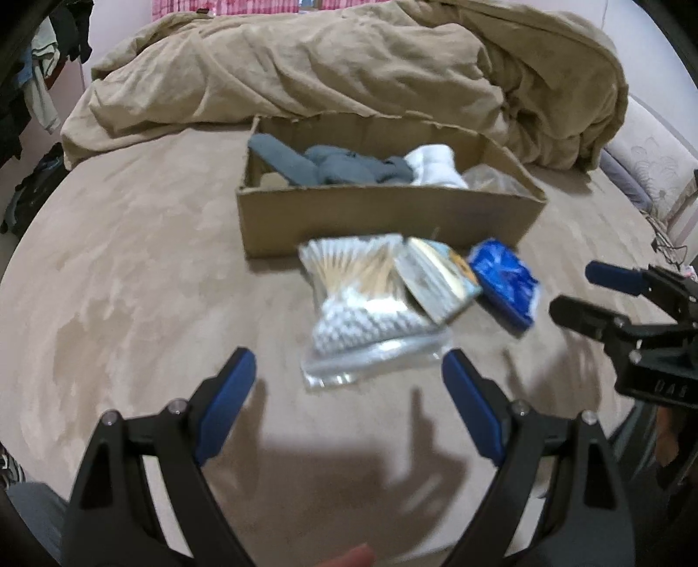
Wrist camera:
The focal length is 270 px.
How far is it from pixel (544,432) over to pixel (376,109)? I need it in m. In the real scene, pixel (544,432) and pixel (376,109) are separated by 0.386 meters, point to point.
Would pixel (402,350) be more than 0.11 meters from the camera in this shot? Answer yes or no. Yes
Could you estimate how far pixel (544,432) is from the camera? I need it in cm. The camera is separated from pixel (544,432) by 5.6 centimeters.
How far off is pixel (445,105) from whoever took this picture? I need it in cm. Measured from the camera, pixel (445,105) is 30.2 centimeters away.
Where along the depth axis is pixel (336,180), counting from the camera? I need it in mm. The z-distance from the camera to pixel (336,180) is 175 millimeters.
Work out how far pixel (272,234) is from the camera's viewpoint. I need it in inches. From where the picture was taken, pixel (272,234) is about 6.8 inches away.
